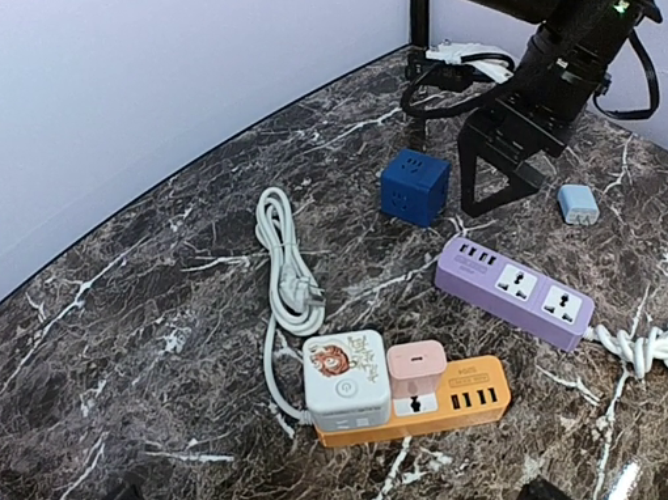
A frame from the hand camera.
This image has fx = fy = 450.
Measure the straight-line distance from point 334,439 to the orange strip at pixel 442,399. Measure in centimetres.
9.0cm
I want the depth gap: how far behind point 502,125 is point 20,115 in centimetres?
15.0cm
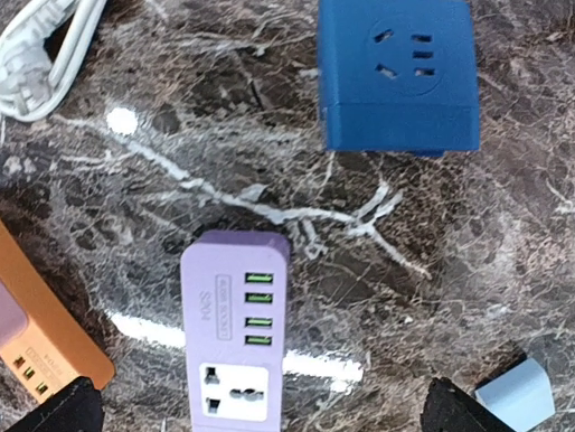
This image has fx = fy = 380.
Measure the straight-line distance from point 541,406 to the purple power strip at pixel 234,356. Measure in centimetres.
18.9cm
